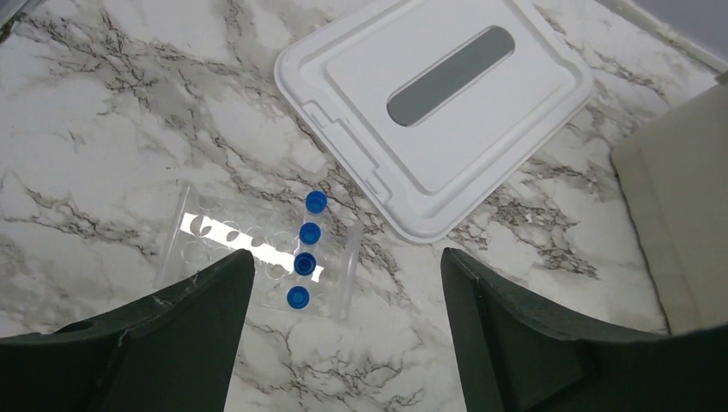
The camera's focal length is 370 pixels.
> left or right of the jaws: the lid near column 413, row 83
Right
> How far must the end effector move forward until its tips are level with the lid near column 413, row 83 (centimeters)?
Around 22.9 cm
